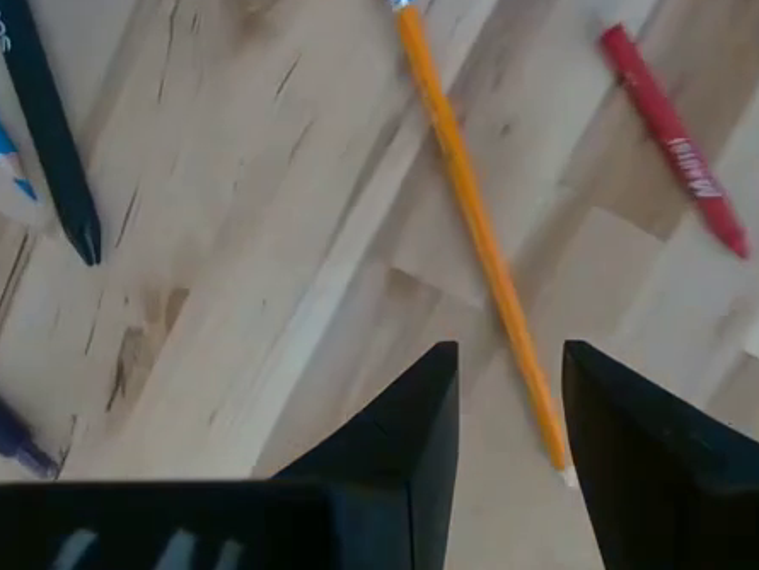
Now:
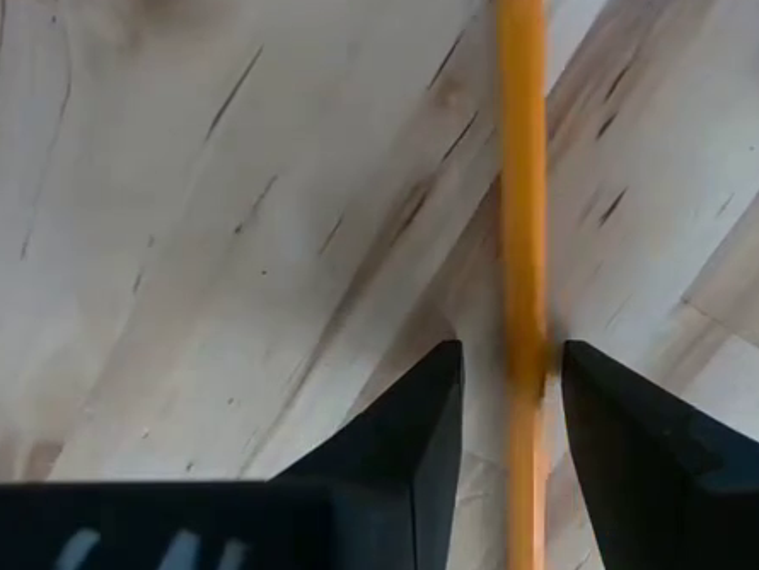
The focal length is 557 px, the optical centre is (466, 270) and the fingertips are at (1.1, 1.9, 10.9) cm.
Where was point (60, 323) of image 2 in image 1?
[190, 213]
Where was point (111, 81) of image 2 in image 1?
[224, 72]
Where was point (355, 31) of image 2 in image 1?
[351, 39]
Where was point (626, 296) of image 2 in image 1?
[524, 180]
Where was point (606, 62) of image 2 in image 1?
[492, 47]
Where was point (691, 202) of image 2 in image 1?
[554, 122]
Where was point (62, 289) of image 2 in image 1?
[193, 191]
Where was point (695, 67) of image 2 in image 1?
[544, 46]
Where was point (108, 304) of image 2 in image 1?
[218, 199]
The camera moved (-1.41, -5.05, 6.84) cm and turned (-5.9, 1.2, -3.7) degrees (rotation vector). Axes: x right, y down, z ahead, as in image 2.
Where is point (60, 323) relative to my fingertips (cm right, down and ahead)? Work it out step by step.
In image 1: (190, 213)
Lens distortion: small
Without the rotation = (190, 213) rotated by (5.9, -1.2, 3.7) degrees = (176, 135)
Shift in y = 135 - 323 = -188 px
Pixels from centre = 135 - 270 = -135 px
Depth = (focal length * move down - pixels from centre * move ahead) / shift = (557 * (-5.05) - (-135) * 6.84) / (-188) = (-2812.85 - (-923.4)) / (-188) = -1889.45 / (-188) = 10.1 cm
Right of the camera = (x - centre x) * depth / focal length = (60 - 466) * 10.1 / 557 = -7.4 cm
Down from the camera = (y - centre y) * depth / focal length = (323 - 270) * 10.1 / 557 = 1.0 cm
Offset = (right, down, depth) - fingertips = (-7.4, 1.0, 10.1) - (1.1, 1.9, 10.9) = (-8.5, -0.9, -0.8) cm
Between the fingers? no
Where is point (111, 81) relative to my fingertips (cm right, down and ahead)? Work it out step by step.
In image 1: (224, 72)
Lens distortion: small
Without the rotation = (224, 72) rotated by (5.9, -1.2, 3.7) degrees = (215, -14)
Shift in x = 215 - 111 = 104 px
Pixels from centre = 215 - 466 = -251 px
Depth = (focal length * move right - pixels from centre * move ahead) / shift = (557 * (-1.41) - (-251) * 6.84) / 104 = (-785.37 - (-1716.84)) / 104 = 931.47 / 104 = 9.0 cm
Right of the camera = (x - centre x) * depth / focal length = (111 - 466) * 9.0 / 557 = -5.7 cm
Down from the camera = (y - centre y) * depth / focal length = (81 - 270) * 9.0 / 557 = -3.1 cm
Offset = (right, down, depth) - fingertips = (-5.7, -3.1, 9.0) - (1.1, 1.9, 10.9) = (-6.8, -5.0, -1.9) cm
Between the fingers? no
